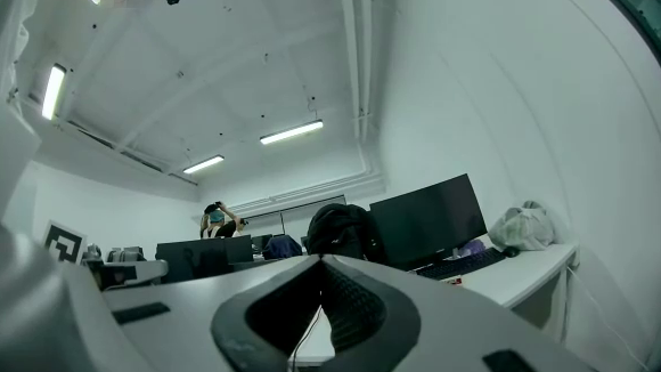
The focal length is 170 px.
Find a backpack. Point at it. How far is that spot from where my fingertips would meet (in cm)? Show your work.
Where the fingertips would meet: pixel (314, 256), depth ≈ 10.7 cm
Backpack: pixel (344, 227), depth ≈ 68.7 cm
Forward = object depth - fingertip depth = 68.7 - 10.7 = 58.0 cm
Right of the fingertips ≈ 8.8 cm
Down from the fingertips ≈ 16.1 cm
Straight-line distance = sqrt(forward^2 + right^2 + down^2) = sqrt(58.0^2 + 8.8^2 + 16.1^2) = 60.8 cm
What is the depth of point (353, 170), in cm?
371.8
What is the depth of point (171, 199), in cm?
352.6
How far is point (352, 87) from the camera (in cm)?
207.6
